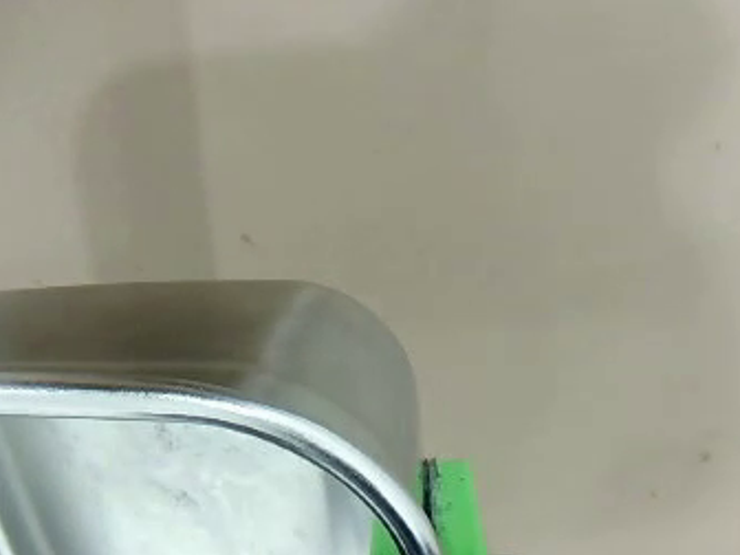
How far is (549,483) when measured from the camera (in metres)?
0.288

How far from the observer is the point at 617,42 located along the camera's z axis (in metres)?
0.239

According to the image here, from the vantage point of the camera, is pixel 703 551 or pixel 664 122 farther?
pixel 703 551

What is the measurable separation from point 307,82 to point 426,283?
0.256ft

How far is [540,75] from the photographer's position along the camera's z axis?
0.805 ft

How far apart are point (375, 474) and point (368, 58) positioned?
0.174m

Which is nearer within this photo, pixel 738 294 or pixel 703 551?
pixel 738 294

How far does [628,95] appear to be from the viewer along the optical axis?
0.243 meters

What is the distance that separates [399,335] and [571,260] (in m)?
0.064

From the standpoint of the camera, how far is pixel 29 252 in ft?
0.946

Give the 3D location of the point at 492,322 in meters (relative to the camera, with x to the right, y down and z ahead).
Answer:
(0.042, 0.015, 0.272)

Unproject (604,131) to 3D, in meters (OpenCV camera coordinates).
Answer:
(0.075, -0.048, 0.248)

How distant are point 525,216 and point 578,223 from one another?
0.018 metres

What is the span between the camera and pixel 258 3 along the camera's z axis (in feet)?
0.817

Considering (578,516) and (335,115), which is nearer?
(335,115)

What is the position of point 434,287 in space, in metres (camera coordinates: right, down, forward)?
(0.022, 0.003, 0.271)

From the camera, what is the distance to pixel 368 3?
9.64 inches

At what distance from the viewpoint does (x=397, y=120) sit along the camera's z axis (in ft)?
0.837

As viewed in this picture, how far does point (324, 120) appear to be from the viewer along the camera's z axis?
258 millimetres

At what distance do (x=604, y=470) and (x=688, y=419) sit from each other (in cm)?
3.7

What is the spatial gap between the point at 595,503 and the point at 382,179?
146mm
